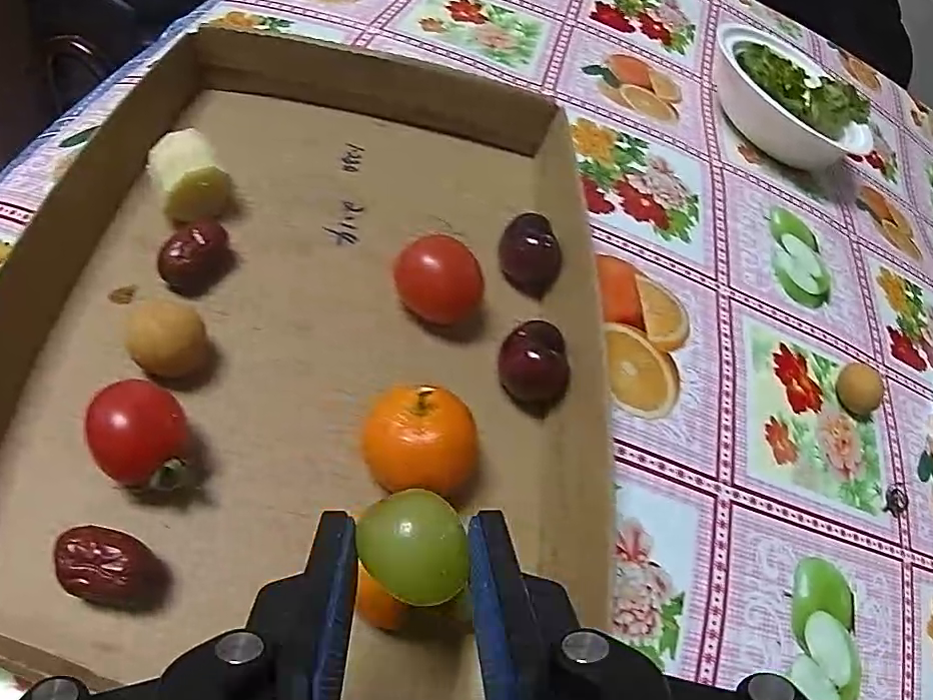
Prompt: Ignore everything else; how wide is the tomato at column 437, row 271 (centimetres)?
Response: 3.2cm.

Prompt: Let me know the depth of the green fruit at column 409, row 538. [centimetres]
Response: 11.3cm.

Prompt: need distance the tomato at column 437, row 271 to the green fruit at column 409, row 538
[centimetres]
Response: 12.8cm.

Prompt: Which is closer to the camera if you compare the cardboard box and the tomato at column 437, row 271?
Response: The tomato.

